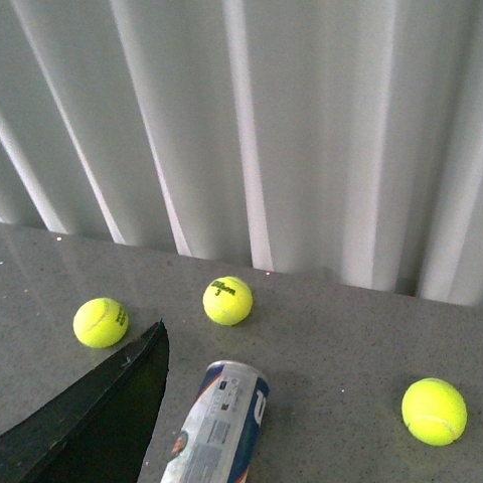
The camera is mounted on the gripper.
<question>Does the can at pixel (219, 432) appear on the left or right relative to the tool tip?</question>
<answer>Left</answer>
<question>What vertical offset, in the gripper frame, lies between the can at pixel (219, 432) and the gripper's approach axis?</question>
<answer>275 millimeters down</answer>
